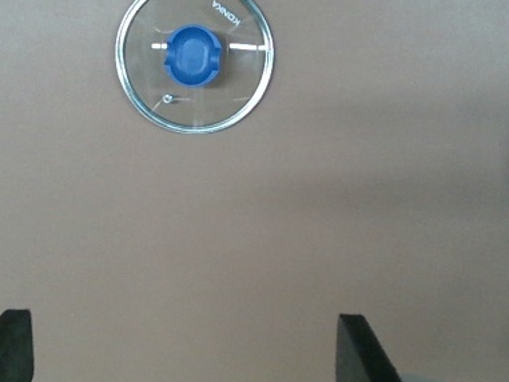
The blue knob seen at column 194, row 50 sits 38 cm from the gripper's fingertips.
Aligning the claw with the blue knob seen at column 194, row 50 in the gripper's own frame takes 1 cm to the left and 13 cm up.
